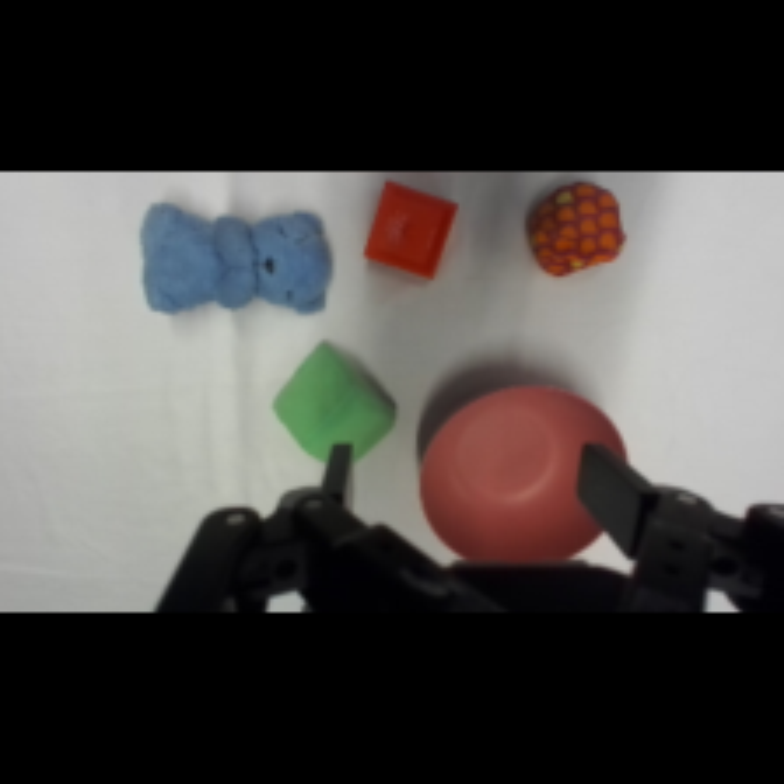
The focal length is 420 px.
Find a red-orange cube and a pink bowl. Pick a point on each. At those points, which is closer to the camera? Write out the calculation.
Red-orange cube: pixel (411, 229), depth ≈ 31.3 cm
Pink bowl: pixel (519, 477), depth ≈ 41.5 cm
Comparison: 31.3 < 41.5
Answer: red-orange cube
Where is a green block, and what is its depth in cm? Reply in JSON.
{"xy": [334, 397], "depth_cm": 36.1}
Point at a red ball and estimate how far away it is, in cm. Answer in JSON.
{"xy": [575, 229], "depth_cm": 31.0}
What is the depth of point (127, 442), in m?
0.42
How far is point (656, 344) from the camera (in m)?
0.38
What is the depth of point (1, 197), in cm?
35.4
